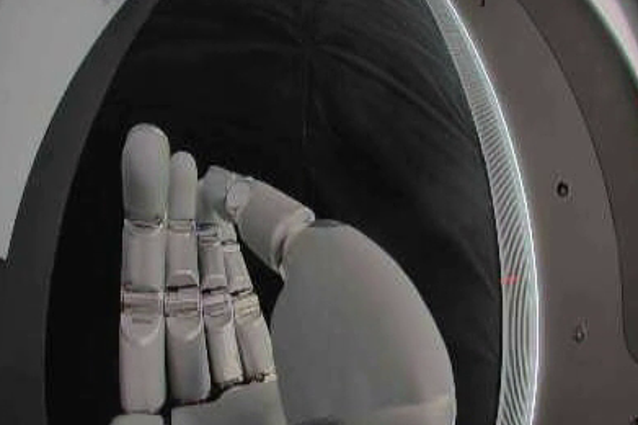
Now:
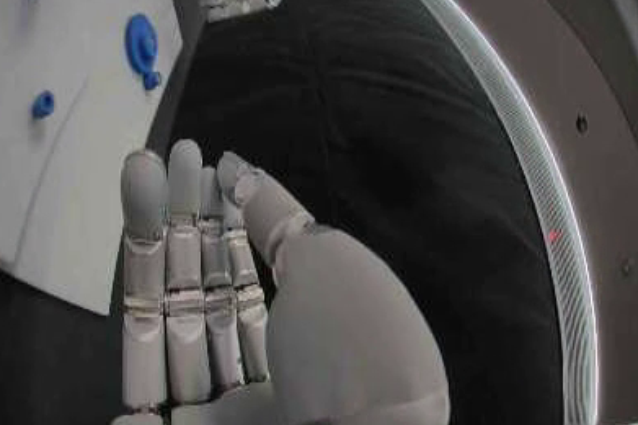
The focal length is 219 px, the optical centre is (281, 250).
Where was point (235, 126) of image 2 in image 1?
[214, 72]
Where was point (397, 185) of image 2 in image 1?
[372, 184]
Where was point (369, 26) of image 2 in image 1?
[378, 21]
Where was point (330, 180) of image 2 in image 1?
[303, 158]
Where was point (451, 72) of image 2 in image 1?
[448, 95]
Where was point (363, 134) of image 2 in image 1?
[347, 122]
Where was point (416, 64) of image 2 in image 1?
[417, 74]
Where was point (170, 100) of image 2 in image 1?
[136, 12]
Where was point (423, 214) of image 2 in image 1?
[392, 222]
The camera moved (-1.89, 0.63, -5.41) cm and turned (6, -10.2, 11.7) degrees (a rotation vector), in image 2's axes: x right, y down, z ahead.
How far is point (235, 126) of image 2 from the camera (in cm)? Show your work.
Match in image 1: (214, 72)
Lens distortion: too large to triangulate
Depth ≈ 75.0 cm
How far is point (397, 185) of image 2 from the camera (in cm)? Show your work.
Match in image 1: (372, 184)
Lens distortion: too large to triangulate
Depth ≈ 73.9 cm
